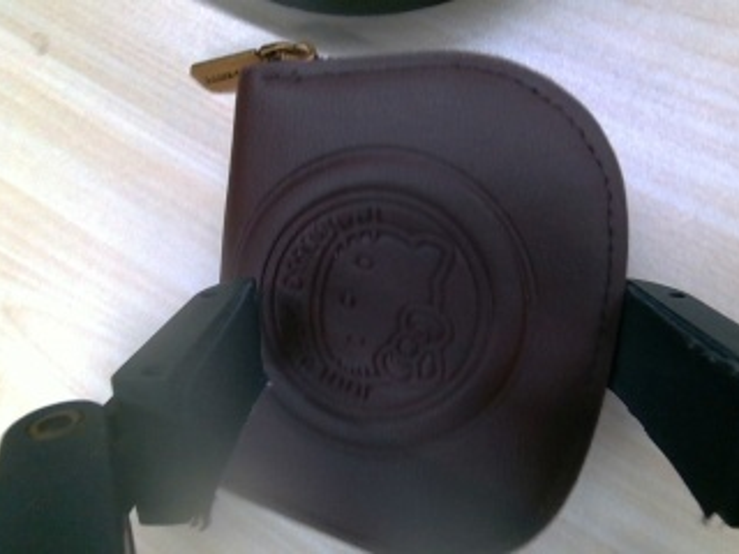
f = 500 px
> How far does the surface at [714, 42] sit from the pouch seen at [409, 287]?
83 mm
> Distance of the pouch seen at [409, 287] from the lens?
101 mm
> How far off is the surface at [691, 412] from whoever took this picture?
72 mm
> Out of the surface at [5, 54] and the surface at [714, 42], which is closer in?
The surface at [714, 42]
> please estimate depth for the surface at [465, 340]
100 mm
